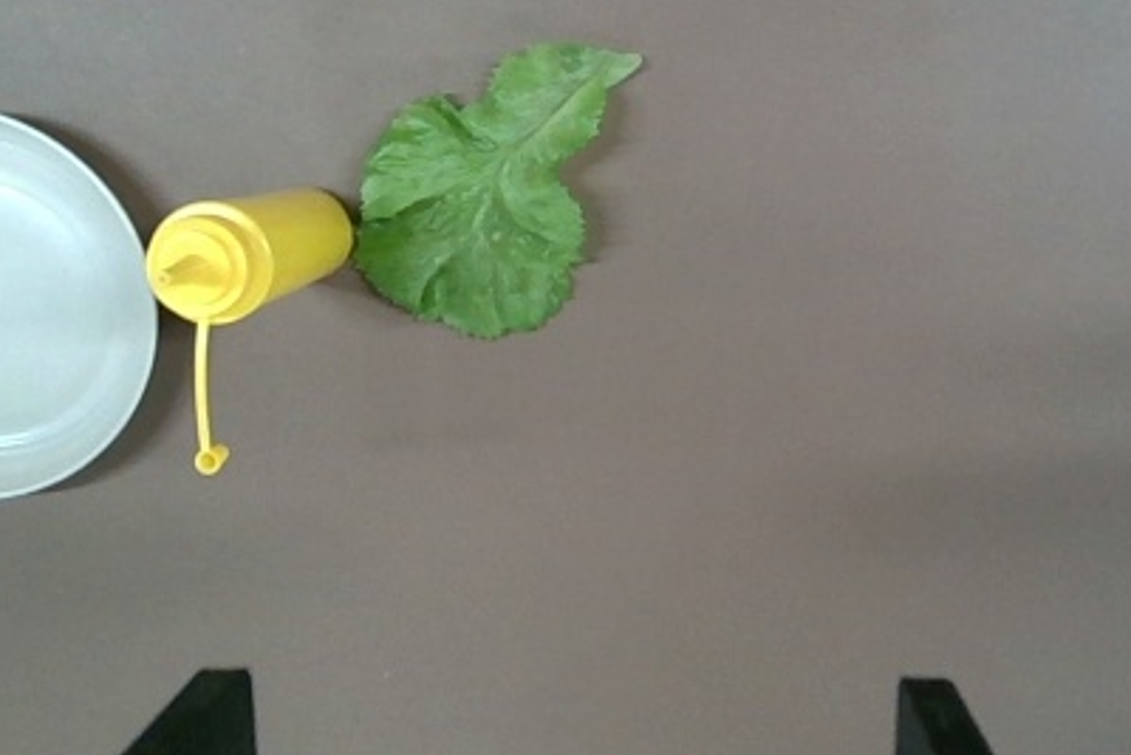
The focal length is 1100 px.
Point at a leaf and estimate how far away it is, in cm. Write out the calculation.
Pixel: (470, 221)
Edges: (441, 320), (522, 52)
Span in pixels = sqrt((522 - 441)^2 + (320 - 52)^2) = 280 px
True span: about 13.9 cm
Distance = focal length * true span / span in pixels = 1100 * 13.9 / 280 = 54.6 cm
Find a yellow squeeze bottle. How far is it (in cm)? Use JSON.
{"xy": [238, 255], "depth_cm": 40.7}
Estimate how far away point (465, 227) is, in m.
0.540
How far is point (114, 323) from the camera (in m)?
0.550
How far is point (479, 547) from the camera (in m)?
0.582
